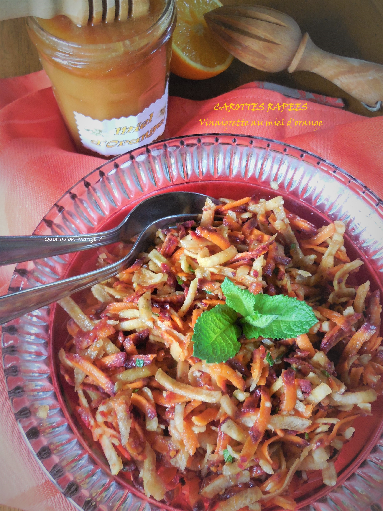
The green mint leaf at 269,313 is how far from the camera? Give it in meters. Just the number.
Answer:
0.285
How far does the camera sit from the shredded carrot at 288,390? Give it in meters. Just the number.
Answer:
0.274
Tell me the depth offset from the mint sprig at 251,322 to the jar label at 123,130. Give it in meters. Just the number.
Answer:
0.080
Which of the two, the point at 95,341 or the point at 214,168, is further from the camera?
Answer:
point at 214,168
